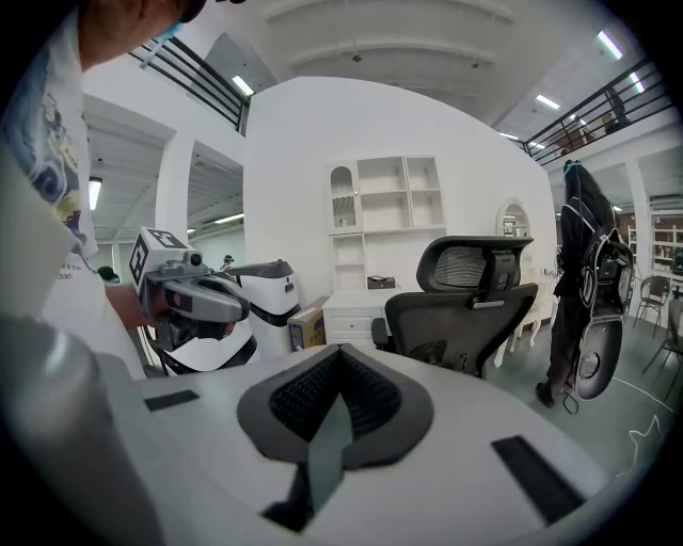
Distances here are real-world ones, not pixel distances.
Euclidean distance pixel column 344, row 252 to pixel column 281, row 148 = 1.43 m
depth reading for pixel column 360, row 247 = 1.41 m
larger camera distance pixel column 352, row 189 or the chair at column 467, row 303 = pixel column 352, row 189
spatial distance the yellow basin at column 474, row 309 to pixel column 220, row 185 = yellow basin not found
